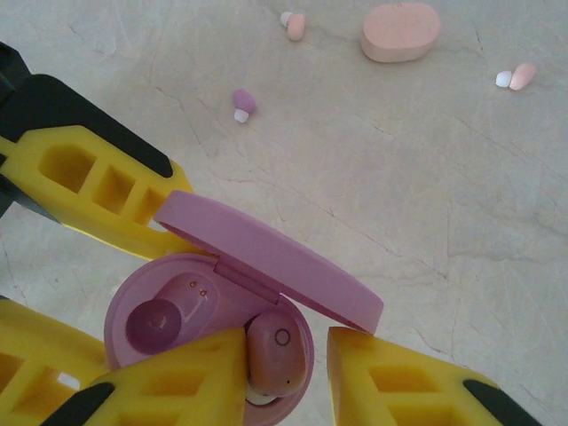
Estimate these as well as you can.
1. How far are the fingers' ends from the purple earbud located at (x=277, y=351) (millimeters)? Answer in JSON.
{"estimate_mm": 3}
